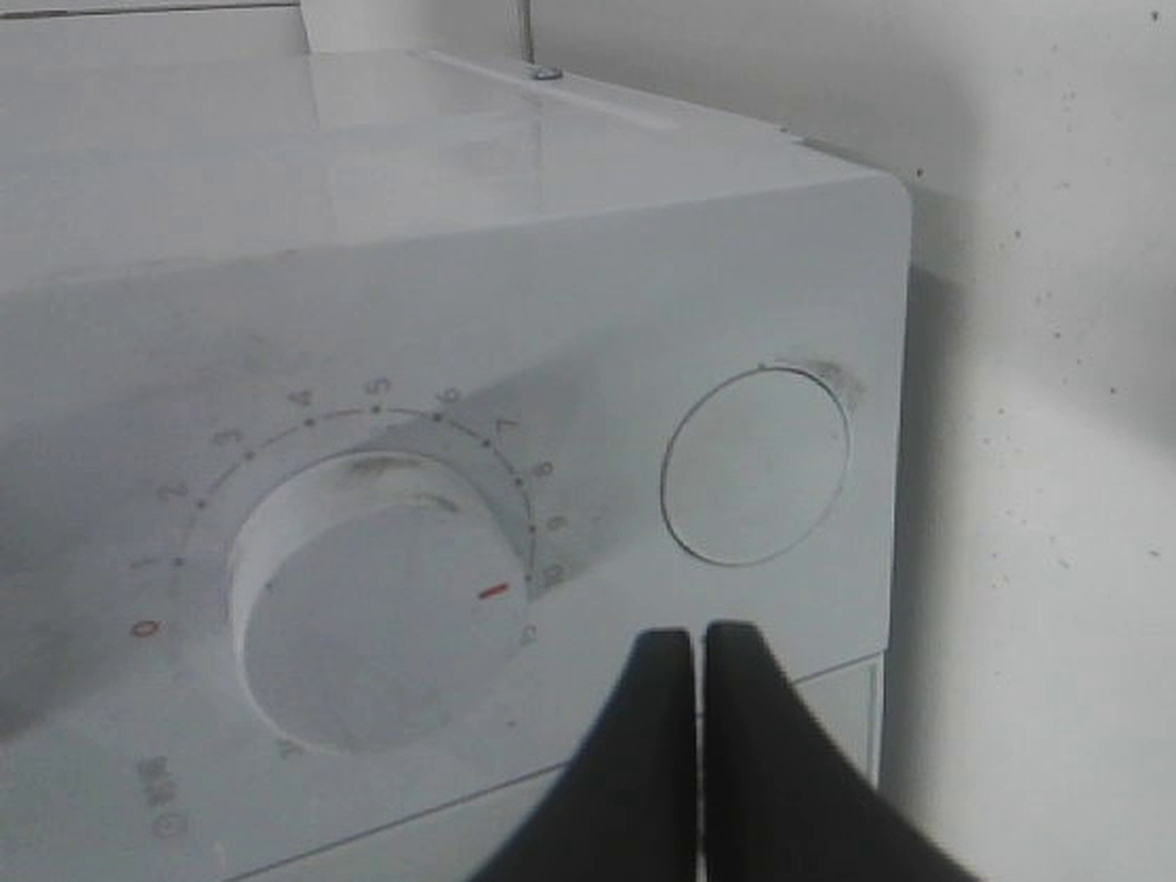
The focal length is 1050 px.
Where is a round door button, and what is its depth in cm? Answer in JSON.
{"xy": [756, 468], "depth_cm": 17.2}
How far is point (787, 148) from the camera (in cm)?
18.6
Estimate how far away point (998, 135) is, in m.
0.173
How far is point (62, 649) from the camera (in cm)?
13.5
